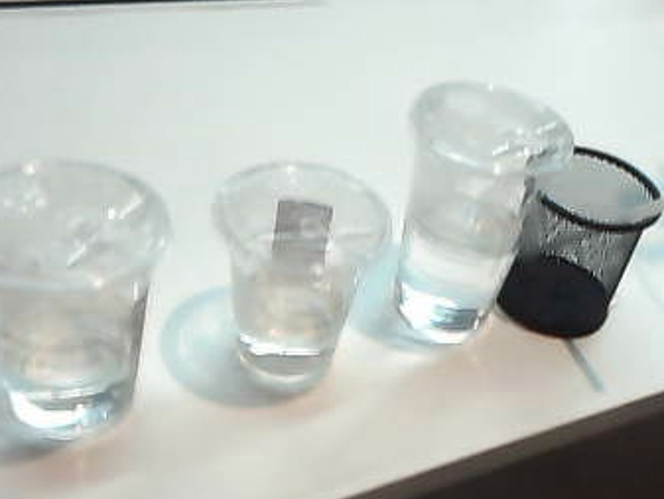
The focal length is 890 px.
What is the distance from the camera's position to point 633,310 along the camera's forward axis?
623 mm

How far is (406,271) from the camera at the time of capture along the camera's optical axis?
1.784ft

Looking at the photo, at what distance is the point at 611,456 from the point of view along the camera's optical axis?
1.462 m

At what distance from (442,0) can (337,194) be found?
554 millimetres

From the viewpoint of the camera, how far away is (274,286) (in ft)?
1.536

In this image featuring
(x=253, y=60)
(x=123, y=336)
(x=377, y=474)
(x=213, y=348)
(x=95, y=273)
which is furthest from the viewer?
(x=253, y=60)

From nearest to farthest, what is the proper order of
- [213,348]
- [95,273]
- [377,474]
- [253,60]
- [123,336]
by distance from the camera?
[95,273] → [123,336] → [377,474] → [213,348] → [253,60]

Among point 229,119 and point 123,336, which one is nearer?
point 123,336

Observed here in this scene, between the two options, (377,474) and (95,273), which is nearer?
(95,273)

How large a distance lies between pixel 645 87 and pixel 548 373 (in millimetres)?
452

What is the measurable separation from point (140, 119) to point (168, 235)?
0.309 metres

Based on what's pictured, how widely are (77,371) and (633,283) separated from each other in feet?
1.318

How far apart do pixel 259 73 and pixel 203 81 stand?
0.172 ft

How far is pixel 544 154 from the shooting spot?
1.608 feet

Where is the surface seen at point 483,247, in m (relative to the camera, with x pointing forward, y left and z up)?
(0.510, -0.087, 0.001)

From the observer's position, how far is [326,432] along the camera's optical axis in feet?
1.657

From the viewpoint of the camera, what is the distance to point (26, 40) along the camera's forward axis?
782 mm

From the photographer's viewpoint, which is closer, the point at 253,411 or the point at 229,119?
the point at 253,411

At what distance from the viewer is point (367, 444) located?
502 mm

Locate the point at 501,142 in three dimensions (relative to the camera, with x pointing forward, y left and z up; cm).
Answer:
(49.6, -9.5, 6.0)

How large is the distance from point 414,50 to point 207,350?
1.481 feet

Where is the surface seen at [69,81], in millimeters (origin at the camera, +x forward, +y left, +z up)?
(743, 208, 134)

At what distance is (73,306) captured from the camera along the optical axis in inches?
16.15
